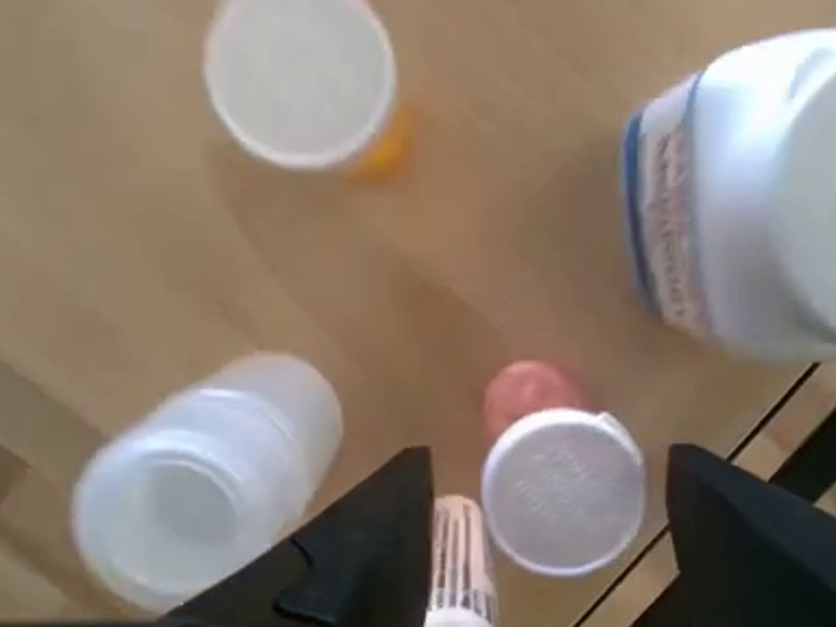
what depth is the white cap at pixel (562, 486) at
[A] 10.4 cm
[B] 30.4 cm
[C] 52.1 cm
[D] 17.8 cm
A

